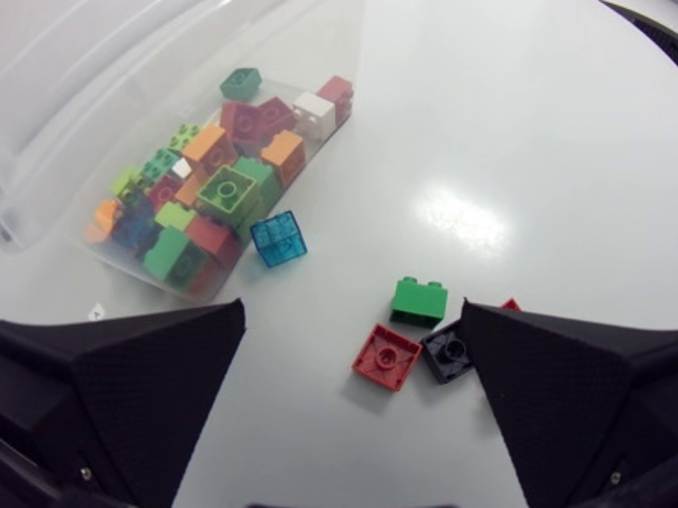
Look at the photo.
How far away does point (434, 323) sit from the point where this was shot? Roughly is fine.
21 cm, roughly.
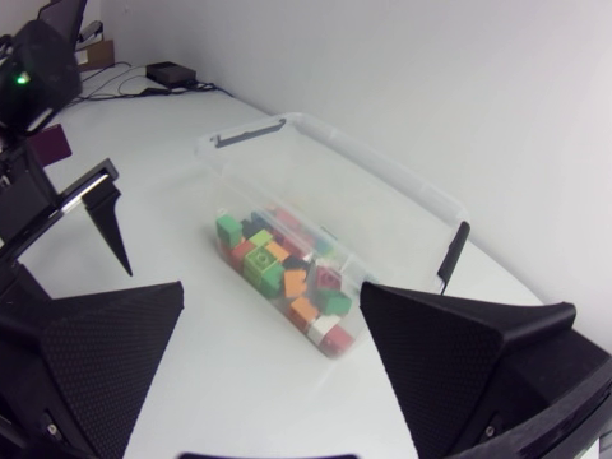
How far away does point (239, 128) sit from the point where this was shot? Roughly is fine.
33 cm, roughly.
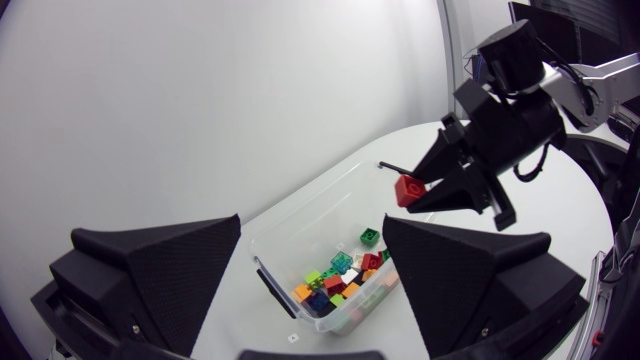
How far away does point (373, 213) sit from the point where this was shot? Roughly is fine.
47 cm, roughly.
